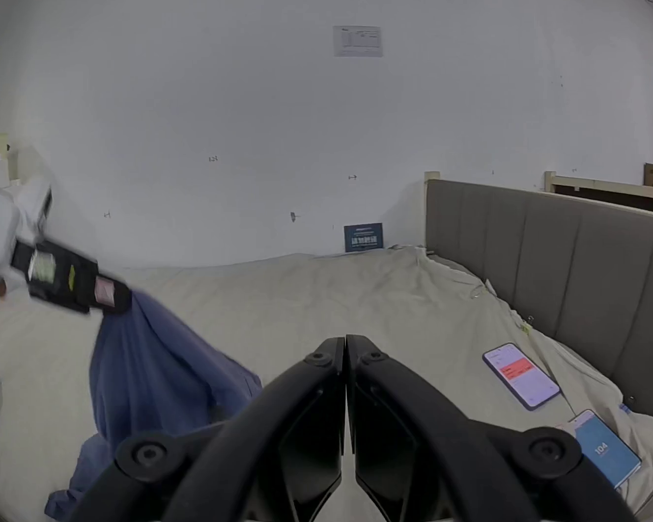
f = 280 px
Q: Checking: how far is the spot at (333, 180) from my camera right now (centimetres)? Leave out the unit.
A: 118.0
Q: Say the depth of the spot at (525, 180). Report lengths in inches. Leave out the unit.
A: 48.6
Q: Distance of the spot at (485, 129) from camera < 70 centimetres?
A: Nope.
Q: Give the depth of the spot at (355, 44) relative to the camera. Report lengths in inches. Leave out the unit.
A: 38.5
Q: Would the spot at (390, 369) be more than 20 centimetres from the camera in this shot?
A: Nope.
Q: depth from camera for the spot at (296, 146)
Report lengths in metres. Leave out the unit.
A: 1.122
